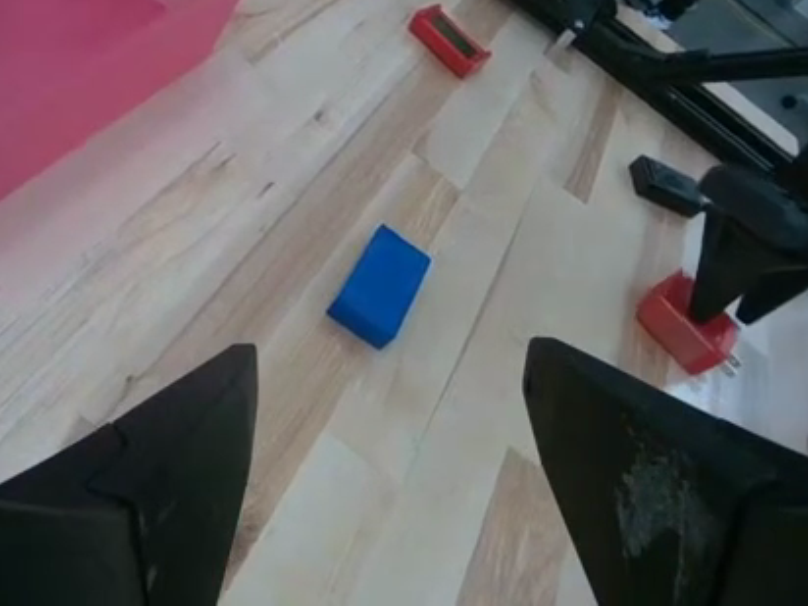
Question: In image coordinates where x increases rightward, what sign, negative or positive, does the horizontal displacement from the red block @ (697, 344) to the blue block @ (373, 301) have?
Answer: Negative.

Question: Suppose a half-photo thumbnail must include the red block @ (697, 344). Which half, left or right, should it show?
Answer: Right.

